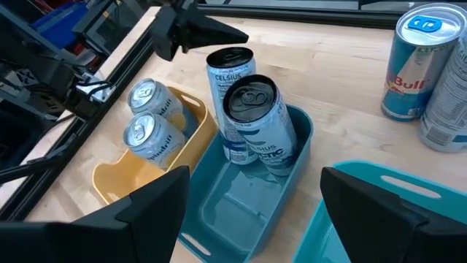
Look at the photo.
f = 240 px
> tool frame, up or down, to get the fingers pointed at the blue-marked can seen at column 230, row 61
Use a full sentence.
In the end effector's frame, the vertical direction toward the blue-marked can seen at column 230, row 61 is up.
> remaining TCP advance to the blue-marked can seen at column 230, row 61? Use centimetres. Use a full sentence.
The forward distance from the fingertips along the gripper's pointing direction to the blue-marked can seen at column 230, row 61 is 17.5 cm.
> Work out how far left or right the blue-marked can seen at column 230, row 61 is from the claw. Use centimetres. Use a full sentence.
For the fingers to line up with the blue-marked can seen at column 230, row 61, the hand should shift 1.5 cm left.
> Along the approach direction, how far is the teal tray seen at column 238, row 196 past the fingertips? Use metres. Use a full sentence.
The axial distance from the jaws to the teal tray seen at column 238, row 196 is 0.198 m.
